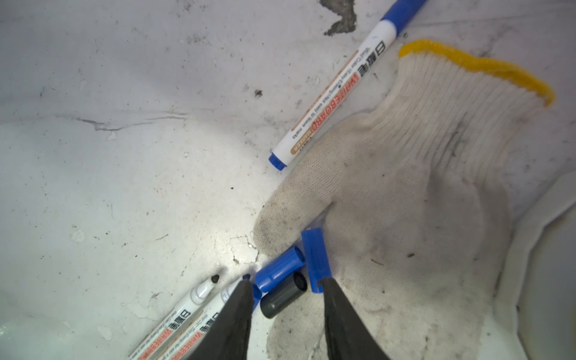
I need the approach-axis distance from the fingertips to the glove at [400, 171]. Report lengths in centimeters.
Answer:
4.5
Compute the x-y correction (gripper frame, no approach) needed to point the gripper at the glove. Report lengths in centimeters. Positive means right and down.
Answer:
+7.0, -3.5
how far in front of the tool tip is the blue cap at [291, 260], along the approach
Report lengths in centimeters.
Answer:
3.2
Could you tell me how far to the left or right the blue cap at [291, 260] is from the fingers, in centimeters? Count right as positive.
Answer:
+0.6
